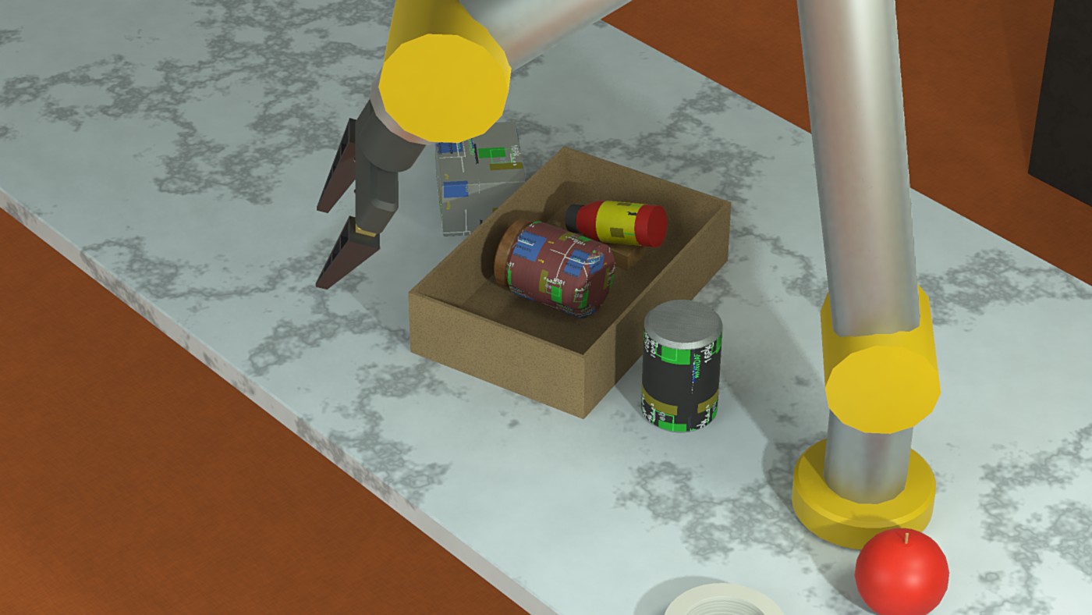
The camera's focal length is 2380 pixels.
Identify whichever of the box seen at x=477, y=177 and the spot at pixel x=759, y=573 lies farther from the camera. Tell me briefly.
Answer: the box seen at x=477, y=177
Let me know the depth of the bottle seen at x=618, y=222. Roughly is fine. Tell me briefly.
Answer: Depth: 8ft.
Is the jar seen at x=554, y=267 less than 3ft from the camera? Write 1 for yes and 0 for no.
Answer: 0
